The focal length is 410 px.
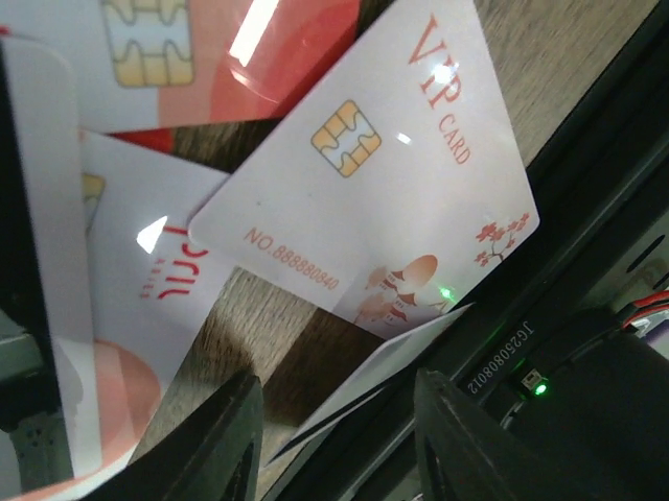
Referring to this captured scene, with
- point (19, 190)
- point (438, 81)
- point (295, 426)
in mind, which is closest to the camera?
point (19, 190)

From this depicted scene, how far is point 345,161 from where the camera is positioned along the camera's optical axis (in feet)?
0.223

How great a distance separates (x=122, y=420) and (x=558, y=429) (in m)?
0.128

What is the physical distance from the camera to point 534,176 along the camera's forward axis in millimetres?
129

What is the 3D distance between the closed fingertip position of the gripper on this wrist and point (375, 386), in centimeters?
5.0

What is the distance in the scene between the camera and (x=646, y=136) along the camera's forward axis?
117 mm

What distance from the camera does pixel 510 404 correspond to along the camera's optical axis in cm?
14.4

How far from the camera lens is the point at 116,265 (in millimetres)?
59

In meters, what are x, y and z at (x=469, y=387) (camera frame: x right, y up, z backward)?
(0.052, -0.052, -0.153)

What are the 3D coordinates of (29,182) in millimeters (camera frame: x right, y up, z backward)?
(-35, 8, -47)

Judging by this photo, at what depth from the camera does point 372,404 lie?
0.168 meters

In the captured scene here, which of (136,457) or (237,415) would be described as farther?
(136,457)

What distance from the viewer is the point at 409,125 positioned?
7.0 centimetres

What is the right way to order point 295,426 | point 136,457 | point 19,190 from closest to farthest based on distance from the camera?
1. point 19,190
2. point 136,457
3. point 295,426

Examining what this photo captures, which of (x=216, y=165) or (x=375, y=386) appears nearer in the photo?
(x=216, y=165)

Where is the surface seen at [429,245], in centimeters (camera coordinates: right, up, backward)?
(2.3, 0.1, -9.5)

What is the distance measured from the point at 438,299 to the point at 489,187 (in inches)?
1.42

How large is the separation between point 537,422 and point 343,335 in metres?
0.082

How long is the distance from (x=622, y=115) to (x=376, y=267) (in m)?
0.095

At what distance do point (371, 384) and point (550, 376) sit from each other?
6.2 cm

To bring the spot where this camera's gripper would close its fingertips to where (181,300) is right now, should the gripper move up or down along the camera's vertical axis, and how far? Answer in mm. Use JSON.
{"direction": "up", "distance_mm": 26}

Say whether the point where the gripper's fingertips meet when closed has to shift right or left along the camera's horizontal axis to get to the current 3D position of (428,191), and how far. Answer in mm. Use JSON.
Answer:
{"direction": "right", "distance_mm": 18}

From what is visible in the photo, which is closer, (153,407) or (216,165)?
(216,165)

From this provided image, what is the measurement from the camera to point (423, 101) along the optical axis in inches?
2.69

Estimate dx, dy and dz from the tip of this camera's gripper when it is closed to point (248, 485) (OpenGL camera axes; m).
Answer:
(-0.019, -0.014, 0.013)

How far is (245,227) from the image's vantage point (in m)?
0.066

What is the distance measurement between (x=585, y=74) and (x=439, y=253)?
5.0 centimetres
